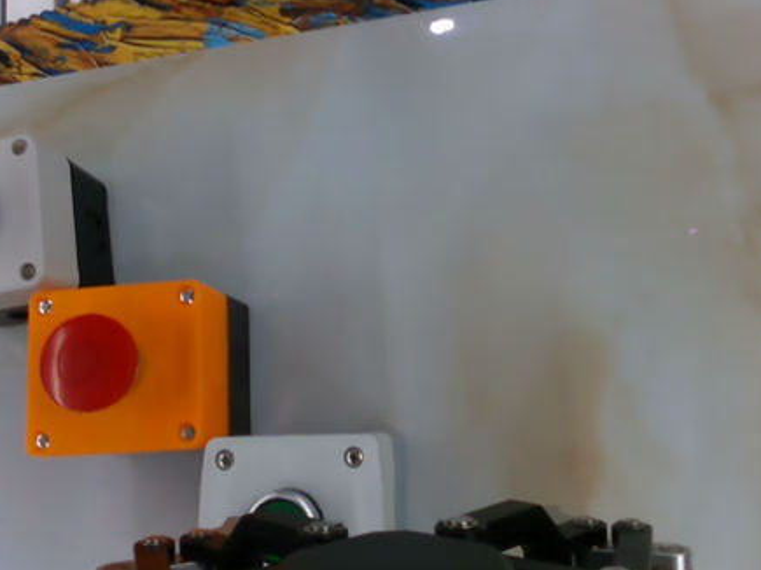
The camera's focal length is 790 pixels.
<question>Give me the signed offset of the red button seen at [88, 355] from the camera along each of the axes x right, y down, z forward, in centimeters.</question>
<answer>[-12.5, 1.8, 32.0]</answer>
